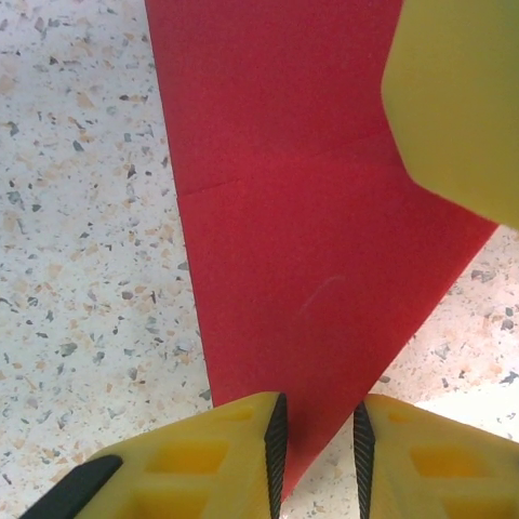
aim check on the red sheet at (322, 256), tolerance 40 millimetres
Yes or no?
yes

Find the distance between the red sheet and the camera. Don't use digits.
one hundred nine millimetres

